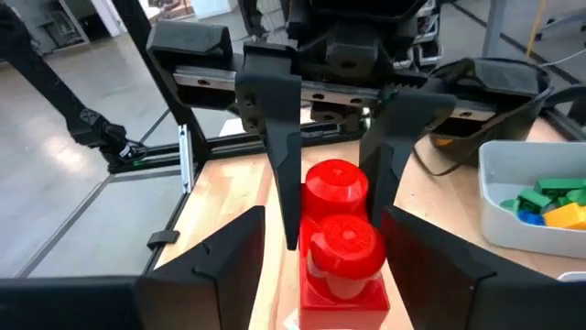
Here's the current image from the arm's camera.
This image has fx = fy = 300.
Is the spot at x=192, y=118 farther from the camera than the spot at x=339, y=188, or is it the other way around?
the spot at x=192, y=118
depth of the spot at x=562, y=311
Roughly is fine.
4 centimetres
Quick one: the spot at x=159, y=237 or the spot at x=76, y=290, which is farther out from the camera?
the spot at x=159, y=237
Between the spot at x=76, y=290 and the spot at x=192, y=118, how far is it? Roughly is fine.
67 centimetres
